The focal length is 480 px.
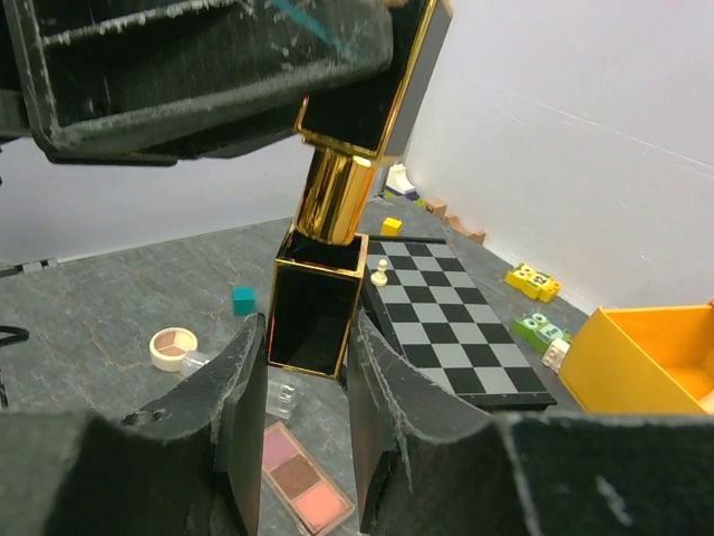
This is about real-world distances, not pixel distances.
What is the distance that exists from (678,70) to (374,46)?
660 mm

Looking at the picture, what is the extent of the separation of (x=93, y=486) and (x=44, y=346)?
539 millimetres

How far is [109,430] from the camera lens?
1.43 inches

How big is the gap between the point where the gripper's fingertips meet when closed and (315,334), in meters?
0.018

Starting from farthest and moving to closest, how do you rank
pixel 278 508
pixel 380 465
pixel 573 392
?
pixel 573 392
pixel 278 508
pixel 380 465

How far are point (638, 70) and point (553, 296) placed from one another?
31.3 cm

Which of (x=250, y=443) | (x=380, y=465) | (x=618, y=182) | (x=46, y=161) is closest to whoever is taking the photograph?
(x=380, y=465)

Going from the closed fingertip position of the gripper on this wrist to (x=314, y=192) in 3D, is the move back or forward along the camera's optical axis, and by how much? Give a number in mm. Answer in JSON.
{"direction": "back", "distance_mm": 30}

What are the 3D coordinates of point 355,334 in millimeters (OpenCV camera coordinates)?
(-1, 17, 123)

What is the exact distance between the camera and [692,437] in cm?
3.5

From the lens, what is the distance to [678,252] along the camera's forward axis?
0.649 meters

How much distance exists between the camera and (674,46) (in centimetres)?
60.4

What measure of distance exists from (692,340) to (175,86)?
513mm

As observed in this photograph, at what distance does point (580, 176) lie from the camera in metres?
0.722

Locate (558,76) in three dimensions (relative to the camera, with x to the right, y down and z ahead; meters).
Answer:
(0.285, -0.273, 0.713)

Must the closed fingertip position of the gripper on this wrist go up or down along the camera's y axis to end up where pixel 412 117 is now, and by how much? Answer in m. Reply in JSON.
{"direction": "up", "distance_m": 0.053}

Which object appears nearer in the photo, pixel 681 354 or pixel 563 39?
pixel 681 354

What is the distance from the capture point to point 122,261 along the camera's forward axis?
613 millimetres

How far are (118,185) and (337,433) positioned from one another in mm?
473

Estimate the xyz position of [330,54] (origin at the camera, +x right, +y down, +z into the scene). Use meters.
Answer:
(-0.006, -0.044, 0.100)

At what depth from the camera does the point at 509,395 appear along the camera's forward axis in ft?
1.639

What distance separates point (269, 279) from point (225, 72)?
1.805 ft

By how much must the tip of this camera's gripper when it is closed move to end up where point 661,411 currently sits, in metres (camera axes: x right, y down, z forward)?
(0.226, 0.083, 0.206)

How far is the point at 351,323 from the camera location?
0.426 ft

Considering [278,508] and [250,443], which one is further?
[278,508]

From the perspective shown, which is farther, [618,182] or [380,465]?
[618,182]

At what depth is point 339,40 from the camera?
0.099 metres
